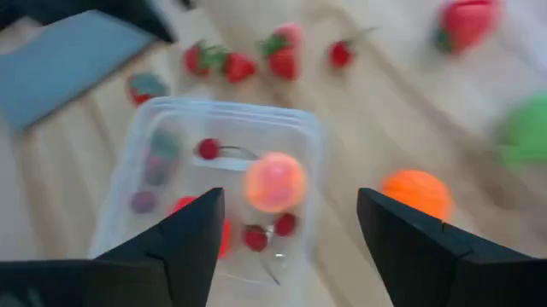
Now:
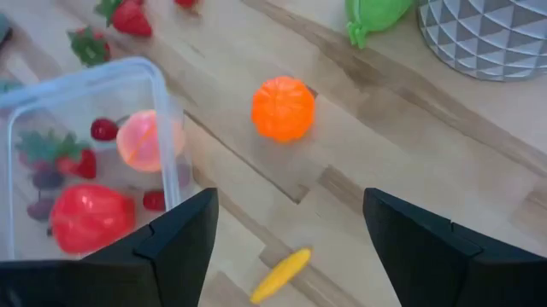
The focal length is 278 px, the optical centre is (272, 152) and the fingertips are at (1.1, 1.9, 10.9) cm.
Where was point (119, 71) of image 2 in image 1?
[281, 116]
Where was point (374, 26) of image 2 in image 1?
[533, 149]
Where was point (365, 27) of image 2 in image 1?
[522, 148]
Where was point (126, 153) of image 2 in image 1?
[253, 189]
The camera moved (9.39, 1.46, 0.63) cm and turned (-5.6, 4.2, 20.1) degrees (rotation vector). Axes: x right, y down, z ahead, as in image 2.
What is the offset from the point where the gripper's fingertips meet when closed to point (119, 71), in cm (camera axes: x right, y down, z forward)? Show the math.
Match in image 1: (281, 116)
Lens distortion: small
Corrected for the turn = (281, 116) rotated by (5.6, -4.2, -20.1) degrees = (243, 91)
Shift in x = 243 − 119 = 124 px
Pixels from centre = 243 − 272 = -29 px
Depth = (focal length × move right − pixels from centre × move ahead) ÷ shift = (278 × 9.39 − (-29) × 0.63) ÷ 124 = (2610.42 − (-18.27)) ÷ 124 = 2628.69 ÷ 124 = 21.2 cm
Right of the camera ≈ -11.8 cm
Down from the camera ≈ -6.3 cm
Offset = (right, down, depth) − fingertips = (-11.8, -6.3, 21.2) − (1.1, 1.9, 10.9) = (-12.9, -8.2, 10.3) cm
Is that point where the fingertips would close? no
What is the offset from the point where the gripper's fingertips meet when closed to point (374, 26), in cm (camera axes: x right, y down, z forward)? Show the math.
Match in image 1: (533, 149)
Lens distortion: small
Corrected for the turn = (533, 149) rotated by (5.6, -4.2, -20.1) degrees = (482, 41)
Shift in x = 482 − 374 = 108 px
Pixels from centre = 482 − 272 = 210 px
Depth = (focal length × move right − pixels from centre × move ahead) ÷ shift = (278 × 9.39 − 210 × 0.63) ÷ 108 = (2610.42 − 132.3) ÷ 108 = 2478.12 ÷ 108 = 22.9 cm
Right of the camera ≈ 8.6 cm
Down from the camera ≈ -10.6 cm
Offset = (right, down, depth) − fingertips = (8.6, -10.6, 22.9) − (1.1, 1.9, 10.9) = (7.5, -12.5, 12.0) cm
Is that point where the fingertips would close? no
